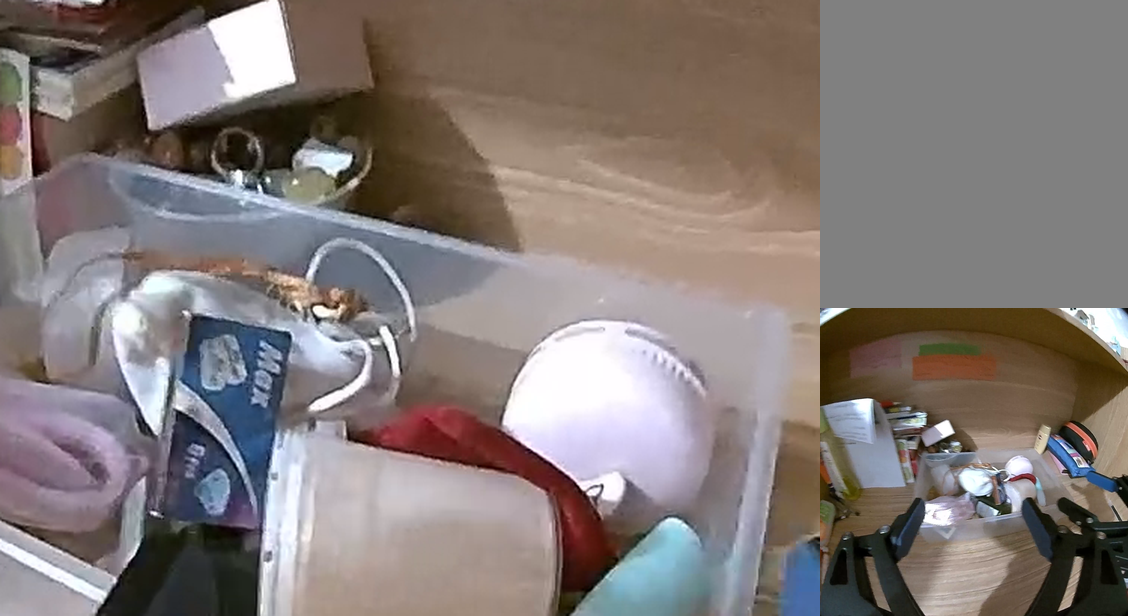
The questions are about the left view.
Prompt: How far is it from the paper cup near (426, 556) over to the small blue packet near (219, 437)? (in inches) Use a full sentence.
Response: Taking depth into account, the paper cup near (426, 556) and the small blue packet near (219, 437) are 2.2 inches apart.

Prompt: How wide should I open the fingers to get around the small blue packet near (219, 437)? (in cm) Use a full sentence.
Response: The real-world width of the small blue packet near (219, 437) is close to 2.5 centimeters.

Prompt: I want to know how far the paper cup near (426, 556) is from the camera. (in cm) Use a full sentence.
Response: The estimated depth of the paper cup near (426, 556) from the camera is 20.7 centimeters.

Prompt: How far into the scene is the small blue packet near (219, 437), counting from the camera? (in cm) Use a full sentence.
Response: The camera is separated from the small blue packet near (219, 437) by 20.6 centimeters.

